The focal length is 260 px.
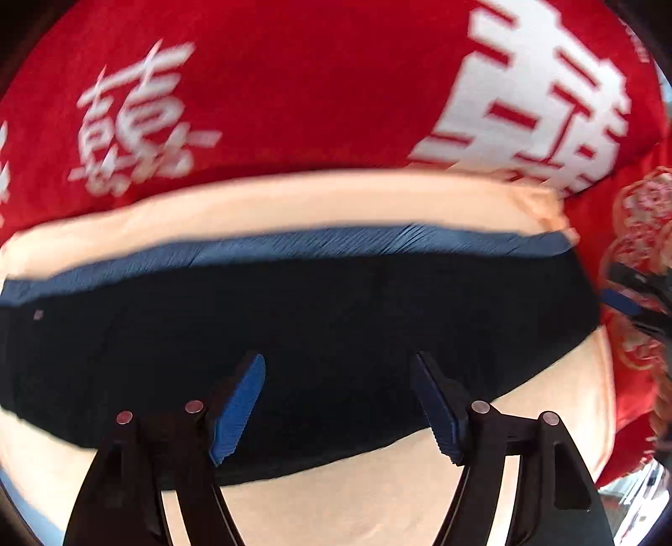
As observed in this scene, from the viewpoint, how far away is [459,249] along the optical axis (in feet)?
0.864

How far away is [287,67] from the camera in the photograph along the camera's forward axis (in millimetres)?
135

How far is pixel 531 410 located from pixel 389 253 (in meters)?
0.237

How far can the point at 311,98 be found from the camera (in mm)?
170

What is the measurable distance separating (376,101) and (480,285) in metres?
0.208

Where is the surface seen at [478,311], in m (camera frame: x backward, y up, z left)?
(-0.232, -0.026, -0.141)

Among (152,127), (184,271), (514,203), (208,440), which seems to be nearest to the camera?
(208,440)

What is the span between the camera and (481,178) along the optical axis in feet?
1.004

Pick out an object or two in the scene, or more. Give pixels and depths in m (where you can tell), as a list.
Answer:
- red embroidered pillow (639, 252)
- blue patterned strip (336, 242): 0.248 m
- peach cushion (294, 202): 0.258 m
- dark navy pants (319, 319): 0.215 m

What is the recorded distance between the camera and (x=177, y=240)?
0.758ft

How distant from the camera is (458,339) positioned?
218 millimetres

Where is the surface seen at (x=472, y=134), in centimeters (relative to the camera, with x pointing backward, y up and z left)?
(-22.2, 16.4, -14.8)

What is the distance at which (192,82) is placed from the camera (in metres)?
0.122

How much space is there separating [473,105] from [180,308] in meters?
0.341

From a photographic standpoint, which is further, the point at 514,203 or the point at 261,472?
the point at 514,203

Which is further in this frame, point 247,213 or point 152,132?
point 247,213

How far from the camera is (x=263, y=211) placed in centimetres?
25.3

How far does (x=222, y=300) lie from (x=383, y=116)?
0.726 ft
